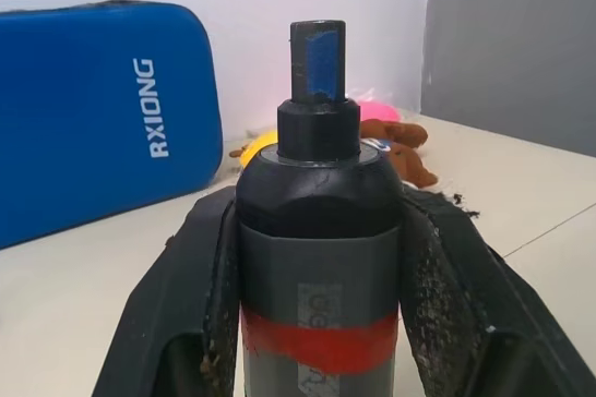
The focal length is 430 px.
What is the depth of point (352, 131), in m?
0.085
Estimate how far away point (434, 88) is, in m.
0.822
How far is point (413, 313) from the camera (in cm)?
8.2
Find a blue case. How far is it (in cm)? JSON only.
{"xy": [73, 157], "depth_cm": 38.8}
